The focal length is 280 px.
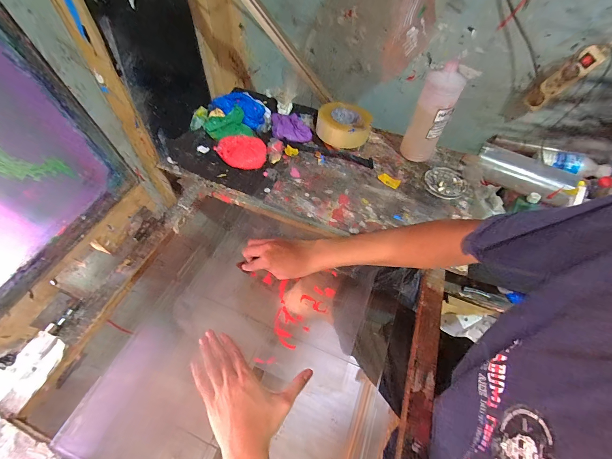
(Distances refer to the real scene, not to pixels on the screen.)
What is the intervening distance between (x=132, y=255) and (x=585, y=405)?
64.5 centimetres

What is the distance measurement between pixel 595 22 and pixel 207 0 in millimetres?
986

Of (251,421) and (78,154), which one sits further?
(78,154)

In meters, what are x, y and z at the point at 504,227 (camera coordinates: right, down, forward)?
(0.239, -0.002, 0.337)

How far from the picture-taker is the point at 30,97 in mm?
360

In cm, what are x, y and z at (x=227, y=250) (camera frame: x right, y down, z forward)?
(-31.5, 8.4, 112.8)

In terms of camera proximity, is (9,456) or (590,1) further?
(590,1)

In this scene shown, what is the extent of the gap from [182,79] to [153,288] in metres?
0.622

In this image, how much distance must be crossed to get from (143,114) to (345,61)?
68.5 centimetres

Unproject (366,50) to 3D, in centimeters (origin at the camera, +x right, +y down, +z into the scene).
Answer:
(20.7, -60.9, 95.3)

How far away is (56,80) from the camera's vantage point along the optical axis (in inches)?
15.04

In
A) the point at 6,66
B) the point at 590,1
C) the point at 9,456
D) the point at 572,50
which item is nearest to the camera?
the point at 6,66

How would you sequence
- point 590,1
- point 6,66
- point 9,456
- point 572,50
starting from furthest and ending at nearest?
point 572,50
point 590,1
point 9,456
point 6,66

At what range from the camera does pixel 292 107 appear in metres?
0.841

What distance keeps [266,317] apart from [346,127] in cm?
82.7

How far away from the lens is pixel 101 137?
45.5cm

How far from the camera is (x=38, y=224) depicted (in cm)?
40.1

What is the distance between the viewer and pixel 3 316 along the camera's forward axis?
39.0 cm

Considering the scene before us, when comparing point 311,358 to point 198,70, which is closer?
point 198,70

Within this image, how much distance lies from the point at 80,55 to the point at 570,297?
2.377 ft

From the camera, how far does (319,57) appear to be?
1008 mm

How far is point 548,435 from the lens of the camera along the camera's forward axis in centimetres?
20.1

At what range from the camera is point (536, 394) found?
8.89 inches
